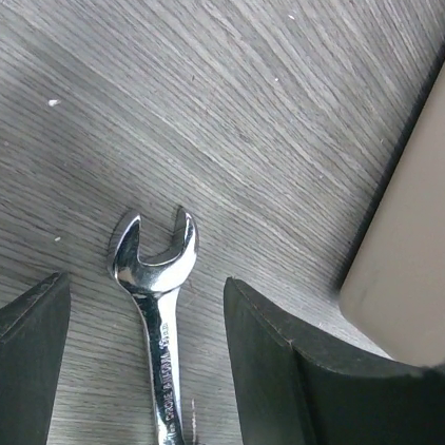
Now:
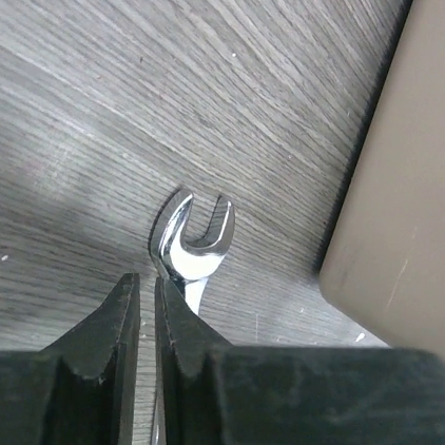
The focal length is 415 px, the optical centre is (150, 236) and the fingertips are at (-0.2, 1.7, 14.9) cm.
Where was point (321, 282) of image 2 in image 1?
[341, 299]
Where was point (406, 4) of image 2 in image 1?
out of view
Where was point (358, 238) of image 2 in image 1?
[379, 260]
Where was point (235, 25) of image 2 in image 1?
[280, 53]
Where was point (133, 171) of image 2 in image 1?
[175, 175]
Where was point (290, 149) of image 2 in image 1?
[322, 169]
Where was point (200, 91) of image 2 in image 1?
[243, 109]
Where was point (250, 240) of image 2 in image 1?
[275, 251]
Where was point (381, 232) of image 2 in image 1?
[402, 256]
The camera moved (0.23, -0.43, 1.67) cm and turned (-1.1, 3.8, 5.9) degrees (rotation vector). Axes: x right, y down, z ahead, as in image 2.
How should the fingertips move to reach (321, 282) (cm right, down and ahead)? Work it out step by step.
In image 1: (341, 299)
Lens distortion: small, but the point shifts too little to triangulate reliably
Estimated depth ≈ 22.5 cm
Right of the camera = (x - centre x) × depth / focal length = (321 - 150) × 22.5 / 415 = 9.3 cm
Down from the camera = (y - centre y) × depth / focal length = (282 - 236) × 22.5 / 415 = 2.5 cm
From the fingertips = (right, down, depth) - fingertips = (9.3, 2.5, 22.5) - (-0.2, 1.7, 14.9) = (9.5, 0.8, 7.6) cm
Between the fingers? no
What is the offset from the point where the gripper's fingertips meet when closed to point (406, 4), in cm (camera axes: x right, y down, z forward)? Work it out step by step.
In image 1: out of view, so can't triangulate
Estimated depth ≈ 19.0 cm
Right of the camera ≈ 11.9 cm
Down from the camera ≈ -10.8 cm
From the fingertips = (right, down, depth) - fingertips = (11.9, -10.8, 19.0) - (-0.2, 1.7, 14.9) = (12.1, -12.5, 4.1) cm
Between the fingers? no
